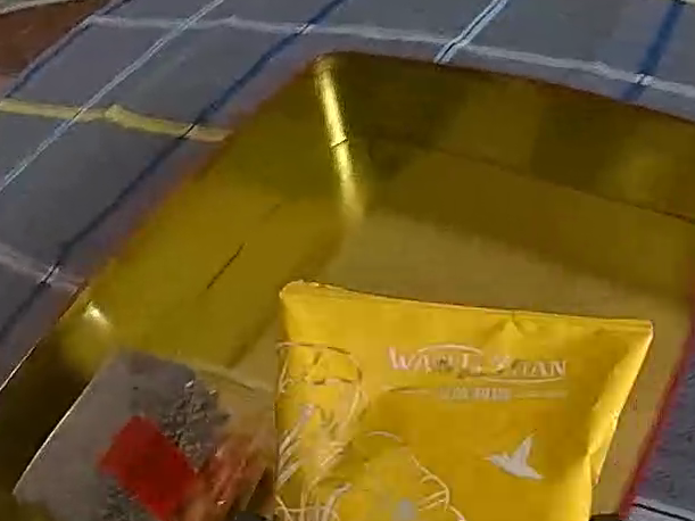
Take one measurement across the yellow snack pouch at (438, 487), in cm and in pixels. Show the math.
Physical span ~ 5.2 cm
Opposite edges: (277, 470), (591, 505)
Apparent span = sqrt((591 - 277)**2 + (505 - 470)**2) = 316 px
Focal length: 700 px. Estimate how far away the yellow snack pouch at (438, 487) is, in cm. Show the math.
Distance from the camera = focal length * physical span / apparent span = 700 * 5.2 / 316 = 11.5 cm
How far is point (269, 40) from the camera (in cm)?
39.4
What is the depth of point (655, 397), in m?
0.214
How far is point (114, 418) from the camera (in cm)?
17.9
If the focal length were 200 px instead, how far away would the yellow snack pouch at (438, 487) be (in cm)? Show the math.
Distance from the camera = focal length * physical span / apparent span = 200 * 5.2 / 316 = 3.3 cm
